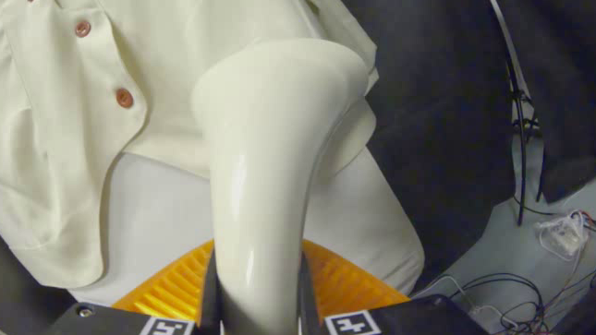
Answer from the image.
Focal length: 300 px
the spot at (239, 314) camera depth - 4.1 inches
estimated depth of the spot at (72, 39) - 6.2 inches
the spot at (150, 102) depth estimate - 7.2 inches
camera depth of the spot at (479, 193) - 29.1 inches
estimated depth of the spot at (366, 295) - 3.9 inches
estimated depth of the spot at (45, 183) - 7.3 inches
